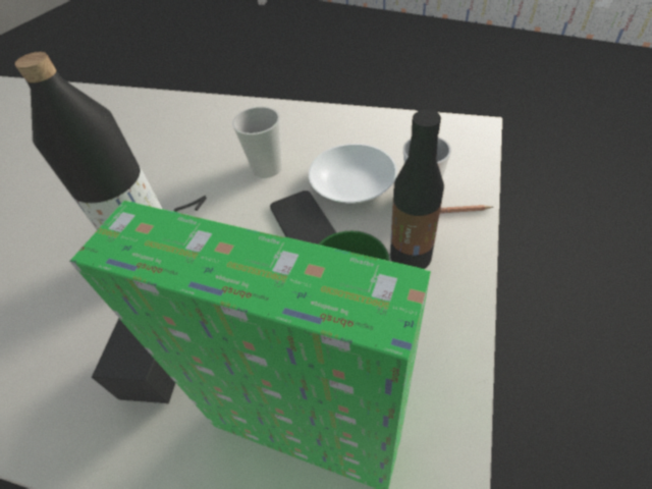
### How far is the bottle at pixel [418, 195] from where the picture was taken, in centimeters?
49.5 cm

### Could you tell me how far apart the box at pixel [269, 331] and pixel [226, 115] really are, in centimeters?
75.7 cm

### distance camera the phone at pixel [302, 218]
(in centimeters)
67.7 cm

### I want the one farther from the camera, pixel [119, 322] or the box at pixel [269, 331].
pixel [119, 322]

### If I'm looking through this camera, how far away is pixel [616, 75], in centimeters?
206.0 cm

### In this picture, how far from the camera is pixel [226, 115], in centimeters?
89.5 cm

### Give me the depth of pixel [59, 143]. (in centimeters)
45.5 cm

### Where along the depth axis is pixel [597, 444], counting from the camera, in centimeters?
105.3 cm

